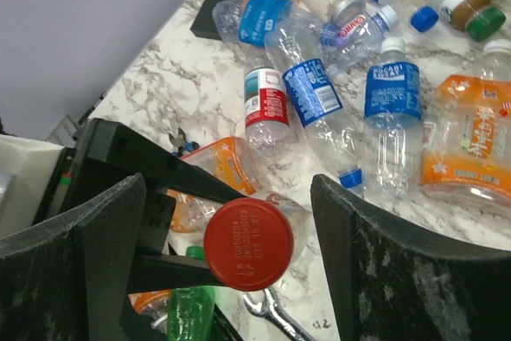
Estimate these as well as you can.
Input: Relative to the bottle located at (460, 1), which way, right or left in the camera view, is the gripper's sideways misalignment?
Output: left
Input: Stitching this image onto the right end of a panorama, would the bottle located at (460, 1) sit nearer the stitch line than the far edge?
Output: no
